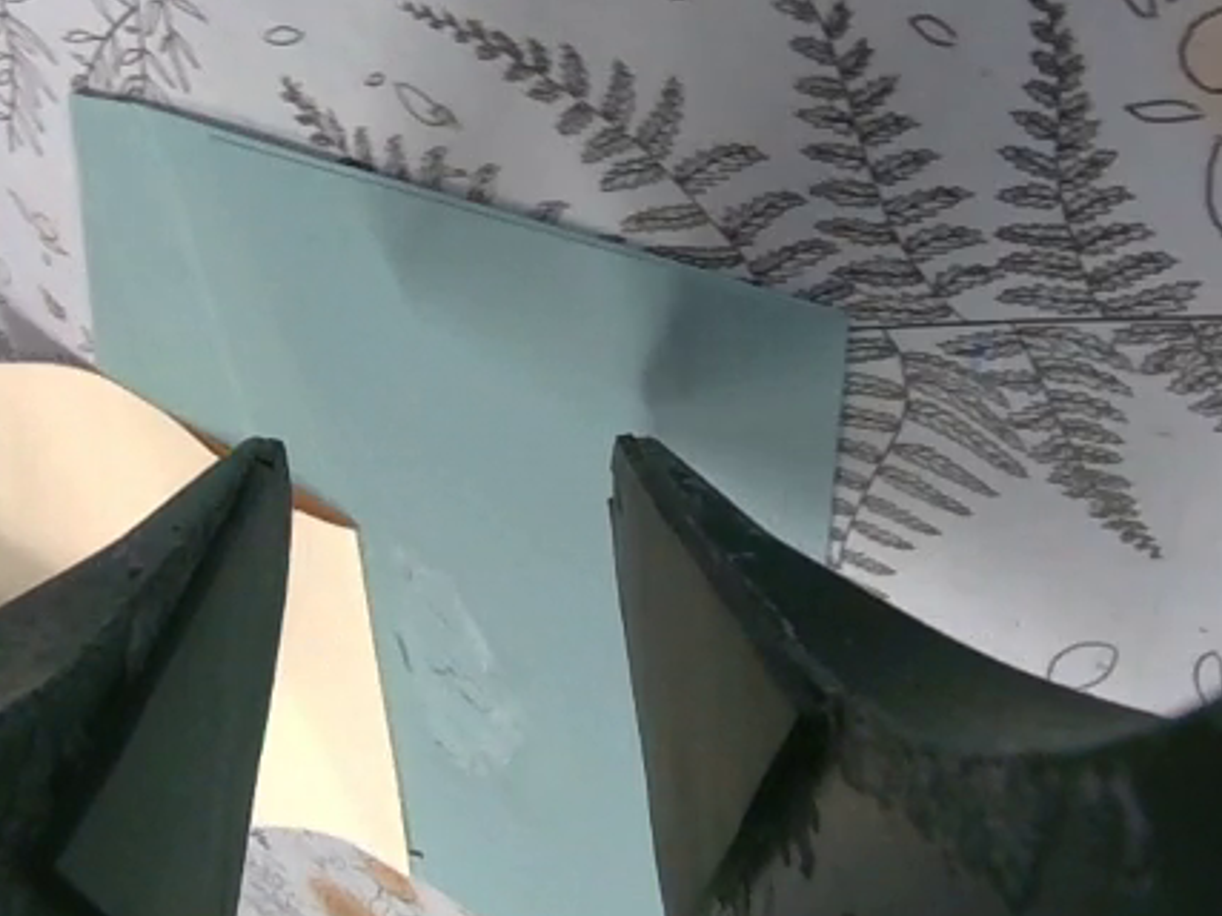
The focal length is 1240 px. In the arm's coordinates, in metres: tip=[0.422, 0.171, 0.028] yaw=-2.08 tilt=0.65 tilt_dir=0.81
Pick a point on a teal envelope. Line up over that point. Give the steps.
Teal envelope: pixel (339, 310)
Going straight down, the gripper lands at: (551, 357)
Offset right in the image ~ -0.037 m
Offset up in the image ~ -0.012 m (as if seen from straight overhead; perspective puts the point's pixel above the landing spot)
Image right, in the arm's axes = (cos(yaw), sin(yaw)) = (cos(-2.08), sin(-2.08)) = (-0.487, -0.873)
Image up, in the arm's axes = (-sin(yaw), cos(yaw)) = (0.873, -0.487)
Move = offset right * image right + offset up * image up = -0.037 * (-0.487, -0.873) + (-0.012) * (0.873, -0.487) = (0.008, 0.038) m
Target = tip + move = (0.422, 0.171) + (0.008, 0.038) = (0.430, 0.209) m
Distance to move = sqrt(0.008**2 + 0.038**2) = 0.039 m
Lined up already (within 0.02 m)? 0.039 >= 0.02, so no
